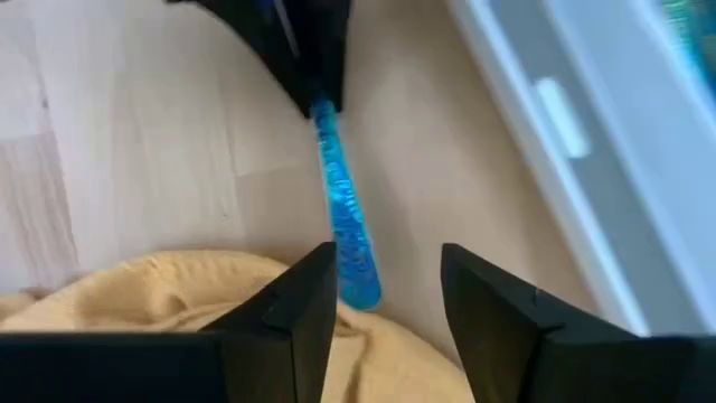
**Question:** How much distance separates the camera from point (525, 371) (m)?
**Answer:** 0.063 m

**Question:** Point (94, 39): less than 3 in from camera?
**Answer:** no

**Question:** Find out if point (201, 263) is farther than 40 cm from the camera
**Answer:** no

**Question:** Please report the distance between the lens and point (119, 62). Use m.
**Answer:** 0.192 m

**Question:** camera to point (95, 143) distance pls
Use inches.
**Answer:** 7.6 in

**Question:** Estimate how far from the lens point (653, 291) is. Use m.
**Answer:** 0.174 m

